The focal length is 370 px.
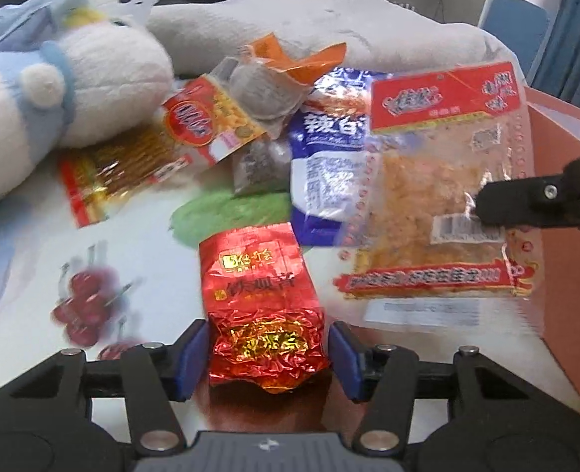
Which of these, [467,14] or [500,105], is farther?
[467,14]

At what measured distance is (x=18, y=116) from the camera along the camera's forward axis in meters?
0.164

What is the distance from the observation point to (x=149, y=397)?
7.1 centimetres

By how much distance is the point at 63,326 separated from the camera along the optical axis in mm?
150

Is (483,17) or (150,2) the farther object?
(483,17)

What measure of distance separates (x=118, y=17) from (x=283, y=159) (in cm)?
18.3

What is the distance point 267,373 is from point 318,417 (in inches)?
1.23

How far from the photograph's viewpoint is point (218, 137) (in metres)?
0.246

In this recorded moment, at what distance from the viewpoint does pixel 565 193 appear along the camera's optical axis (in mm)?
104

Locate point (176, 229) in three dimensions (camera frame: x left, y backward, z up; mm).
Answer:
(68, -217, 4)

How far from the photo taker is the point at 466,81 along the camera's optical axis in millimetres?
180

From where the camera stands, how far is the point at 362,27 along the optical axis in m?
0.491

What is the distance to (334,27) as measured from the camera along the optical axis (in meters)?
0.470

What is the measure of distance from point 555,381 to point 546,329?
3.6 centimetres

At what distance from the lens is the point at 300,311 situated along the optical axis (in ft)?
0.510

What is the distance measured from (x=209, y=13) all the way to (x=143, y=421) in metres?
0.440

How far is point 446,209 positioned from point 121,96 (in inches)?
8.47

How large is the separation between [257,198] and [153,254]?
8.3 cm

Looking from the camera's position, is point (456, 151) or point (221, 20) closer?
point (456, 151)

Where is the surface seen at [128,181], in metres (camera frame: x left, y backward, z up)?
(0.109, -0.234, 0.037)

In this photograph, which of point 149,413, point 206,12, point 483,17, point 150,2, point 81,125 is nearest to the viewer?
point 149,413

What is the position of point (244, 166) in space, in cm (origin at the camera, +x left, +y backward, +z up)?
(3.0, -24.6, 4.6)

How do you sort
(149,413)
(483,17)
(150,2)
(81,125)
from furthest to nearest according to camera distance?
(483,17)
(150,2)
(81,125)
(149,413)
